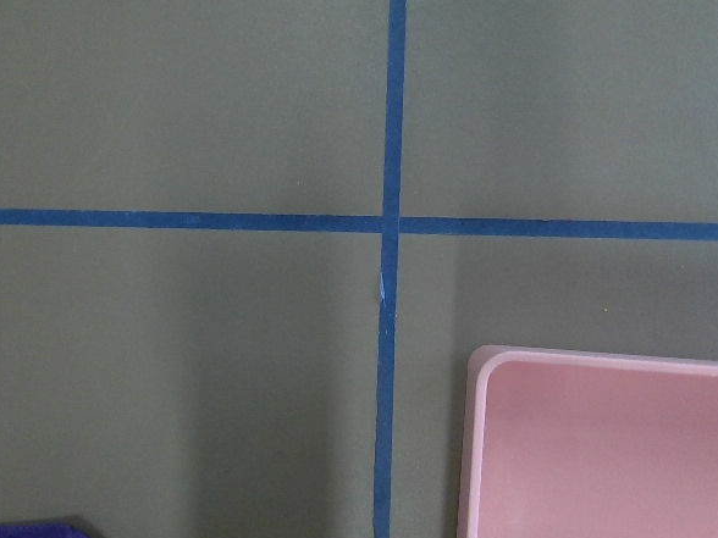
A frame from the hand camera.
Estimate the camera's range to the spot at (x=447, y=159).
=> 13.3 in
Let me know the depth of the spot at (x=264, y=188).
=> 13.6 in
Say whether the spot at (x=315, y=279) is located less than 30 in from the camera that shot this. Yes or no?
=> yes
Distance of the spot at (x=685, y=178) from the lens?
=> 12.8 in
